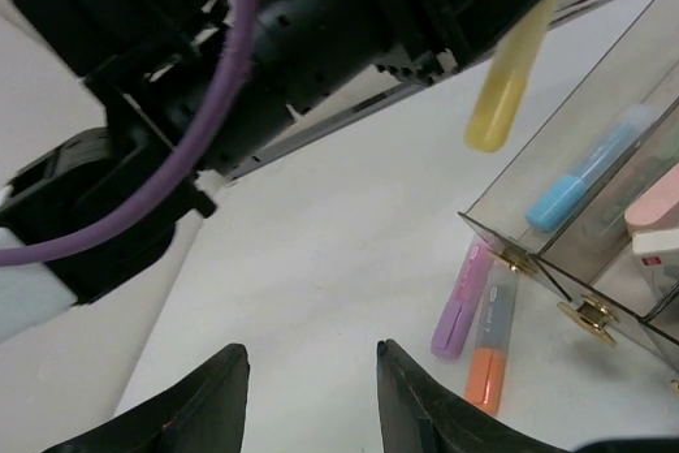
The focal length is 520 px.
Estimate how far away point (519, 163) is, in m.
0.377
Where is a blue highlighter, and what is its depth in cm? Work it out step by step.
Location: (557, 203)
Opposite edges: (536, 227), (646, 106)
Apparent span = √((646 − 536)² + (227 − 106)²) = 164 px
Real span ≈ 12.6 cm
Depth = focal length × real span / apparent span = 520 × 12.6 / 164 = 40.0 cm
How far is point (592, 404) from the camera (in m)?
0.306
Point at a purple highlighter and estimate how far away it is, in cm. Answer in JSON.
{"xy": [462, 306], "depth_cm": 39.5}
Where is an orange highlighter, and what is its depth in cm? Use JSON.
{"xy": [485, 382], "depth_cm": 34.7}
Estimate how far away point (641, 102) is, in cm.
37.9
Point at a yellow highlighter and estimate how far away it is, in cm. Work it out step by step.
Location: (505, 99)
Opposite edges: (493, 60), (528, 73)
Apparent span = √((528 − 493)² + (73 − 60)²) = 37 px
Real span ≈ 1.8 cm
Depth = focal length × real span / apparent span = 520 × 1.8 / 37 = 25.3 cm
